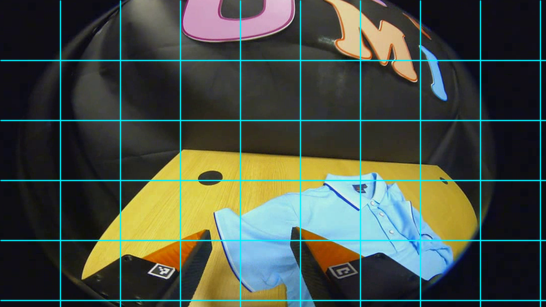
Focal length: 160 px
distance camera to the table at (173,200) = 22.9 cm
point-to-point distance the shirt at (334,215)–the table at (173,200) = 28.5 cm
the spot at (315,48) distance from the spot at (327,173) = 34.0 cm
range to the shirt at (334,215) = 25.0 cm
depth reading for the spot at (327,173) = 37.1 cm
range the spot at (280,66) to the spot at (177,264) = 40.4 cm
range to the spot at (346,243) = 19.1 cm
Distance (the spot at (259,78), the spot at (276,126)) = 13.7 cm
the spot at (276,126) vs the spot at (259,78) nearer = the spot at (259,78)
